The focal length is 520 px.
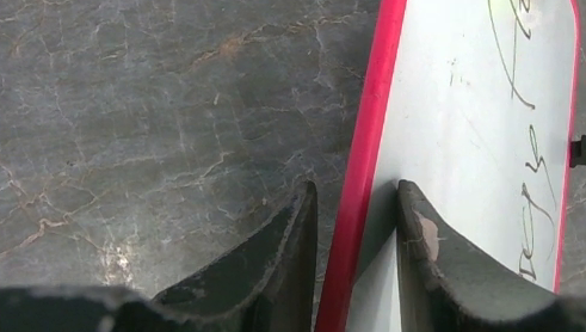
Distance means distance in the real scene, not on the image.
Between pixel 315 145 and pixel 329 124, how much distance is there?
0.057ft

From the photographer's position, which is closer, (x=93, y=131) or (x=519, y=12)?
(x=519, y=12)

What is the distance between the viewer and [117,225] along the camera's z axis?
319 mm

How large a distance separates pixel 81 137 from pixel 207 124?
0.236 ft

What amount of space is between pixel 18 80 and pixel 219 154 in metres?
0.122

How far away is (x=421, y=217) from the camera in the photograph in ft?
0.360

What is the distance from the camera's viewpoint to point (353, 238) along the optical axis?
0.131 m

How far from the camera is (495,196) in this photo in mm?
226

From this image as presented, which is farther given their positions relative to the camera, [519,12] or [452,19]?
[519,12]

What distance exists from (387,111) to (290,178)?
20.3 cm

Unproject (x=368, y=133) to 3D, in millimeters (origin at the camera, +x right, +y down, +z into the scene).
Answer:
(20, -9, 137)

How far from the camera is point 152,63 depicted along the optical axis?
335 mm

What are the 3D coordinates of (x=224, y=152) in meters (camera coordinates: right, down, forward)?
(-0.042, -0.009, 0.335)

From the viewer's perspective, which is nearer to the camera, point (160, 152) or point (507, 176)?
point (507, 176)

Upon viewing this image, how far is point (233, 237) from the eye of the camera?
32.9 cm

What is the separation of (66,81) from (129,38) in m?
0.045

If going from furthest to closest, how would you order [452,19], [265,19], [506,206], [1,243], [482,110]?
[265,19], [1,243], [506,206], [482,110], [452,19]

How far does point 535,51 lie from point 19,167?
0.299 metres

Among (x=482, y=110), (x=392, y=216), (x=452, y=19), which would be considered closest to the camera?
(x=392, y=216)

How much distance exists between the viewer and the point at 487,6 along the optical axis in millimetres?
206

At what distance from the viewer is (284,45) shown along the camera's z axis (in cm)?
35.1

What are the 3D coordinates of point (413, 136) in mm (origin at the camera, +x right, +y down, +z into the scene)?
(37, -9, 155)

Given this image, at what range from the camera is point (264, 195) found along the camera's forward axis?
0.336 m
